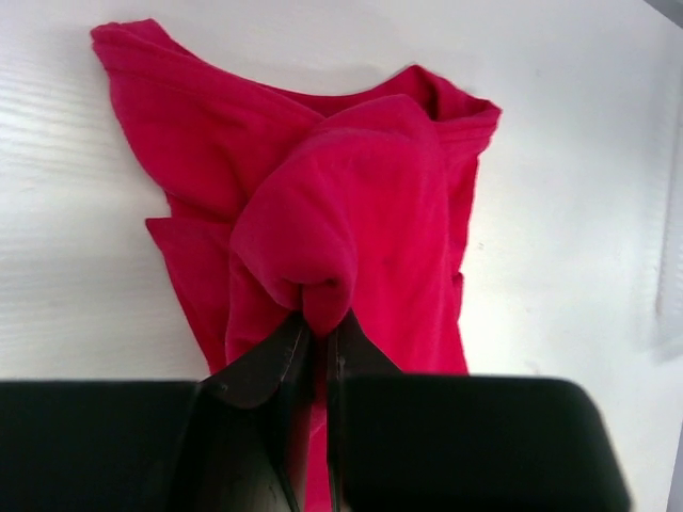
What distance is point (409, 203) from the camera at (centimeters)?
Approximately 19 centimeters.

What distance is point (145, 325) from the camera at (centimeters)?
Approximately 18 centimeters.

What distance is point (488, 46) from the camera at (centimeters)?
Approximately 26 centimeters.

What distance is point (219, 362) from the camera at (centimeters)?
Approximately 18 centimeters.

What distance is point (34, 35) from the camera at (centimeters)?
Approximately 14 centimeters.

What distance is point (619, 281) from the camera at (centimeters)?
Approximately 41 centimeters.

